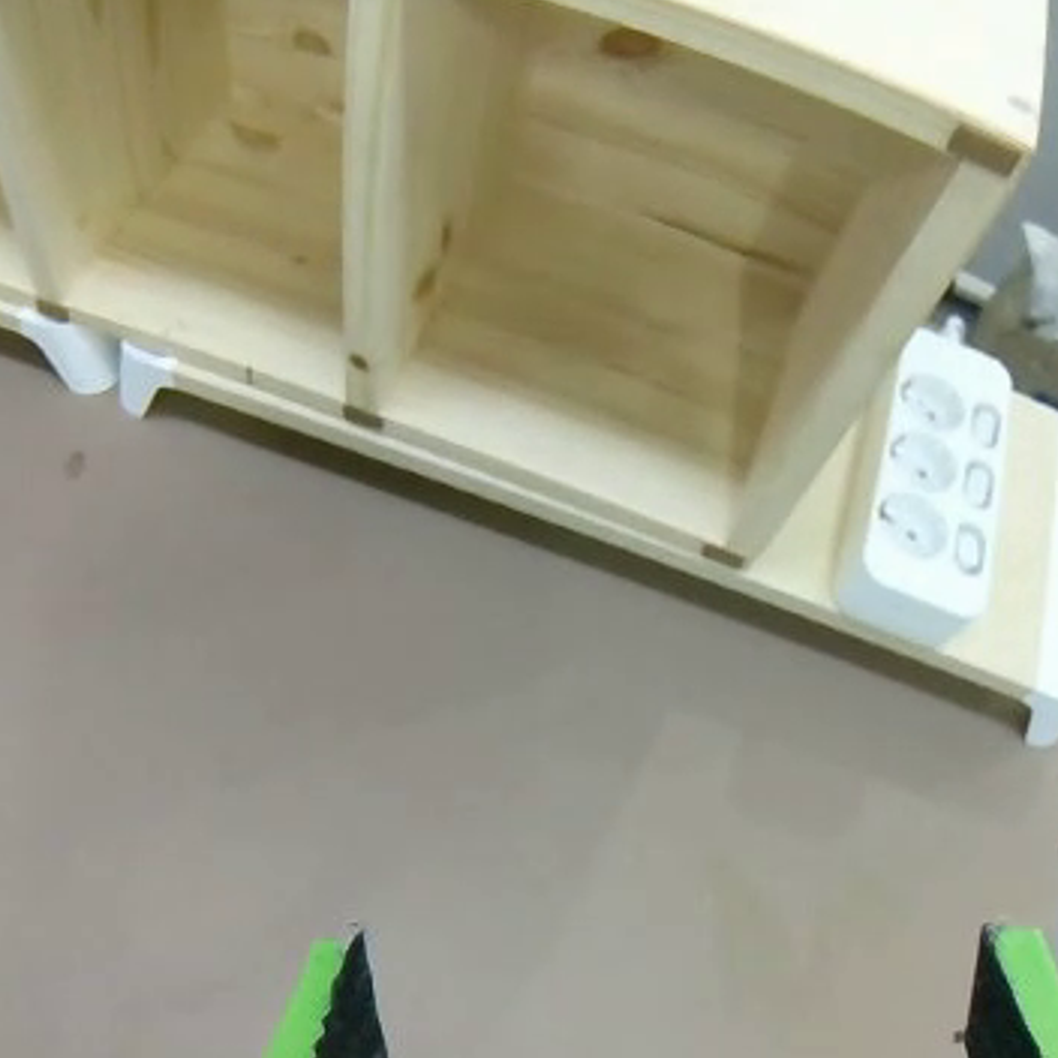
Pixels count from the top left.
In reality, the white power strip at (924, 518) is 77 millimetres wide.
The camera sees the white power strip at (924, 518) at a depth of 530 millimetres.
